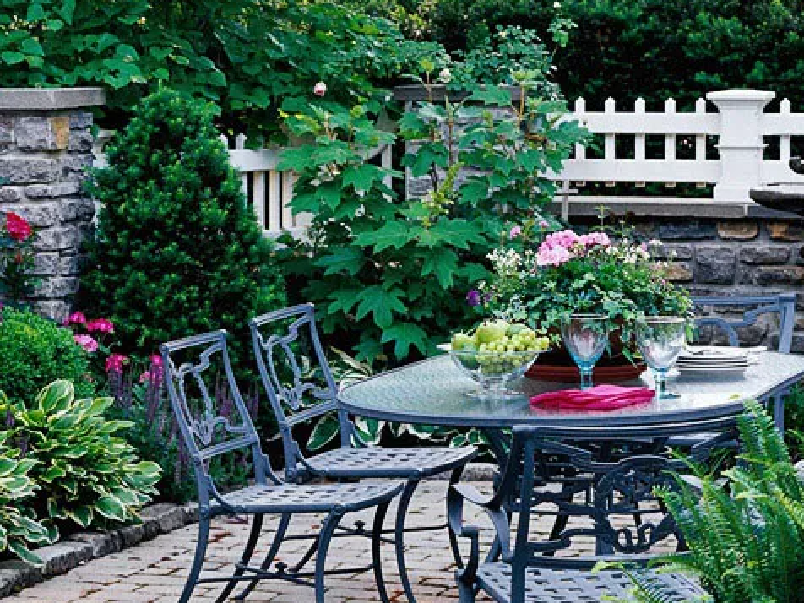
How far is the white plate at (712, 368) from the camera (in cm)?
867.9
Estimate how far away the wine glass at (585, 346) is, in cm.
825.6
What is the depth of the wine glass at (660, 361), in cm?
815.0
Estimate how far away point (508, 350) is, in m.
8.091
